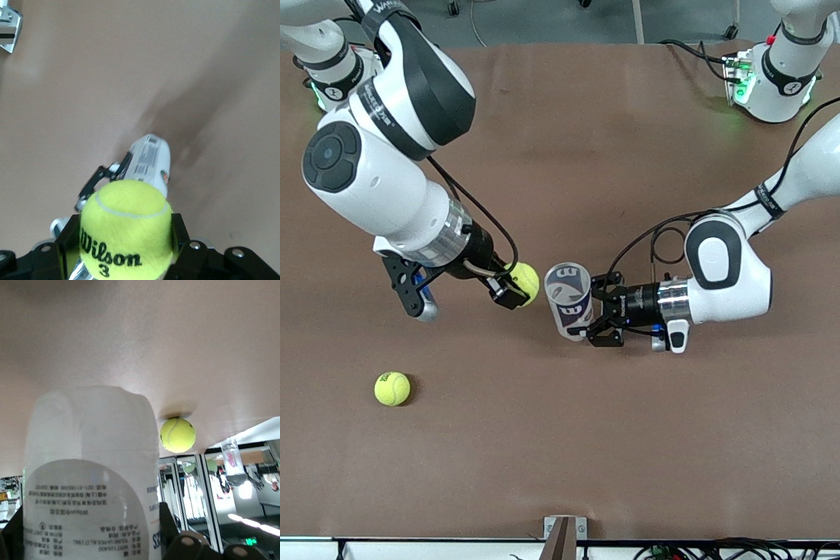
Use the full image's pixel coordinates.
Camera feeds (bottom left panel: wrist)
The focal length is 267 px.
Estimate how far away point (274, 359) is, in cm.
29.5
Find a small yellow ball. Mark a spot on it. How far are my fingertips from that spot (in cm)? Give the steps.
Where the fingertips would meet: at (95, 521), depth ≈ 16.4 cm
Small yellow ball: at (178, 435), depth ≈ 49.0 cm
Ahead = object depth − fingertip depth = 49.0 − 16.4 = 32.6 cm
Right of the fingertips ≈ 13.2 cm
Down from the fingertips ≈ -3.6 cm
Straight-line distance = √(ahead² + right² + down²) = √(32.6² + 13.2² + (-3.6)²) = 35.4 cm
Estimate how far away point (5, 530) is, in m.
0.120
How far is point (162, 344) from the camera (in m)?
0.233
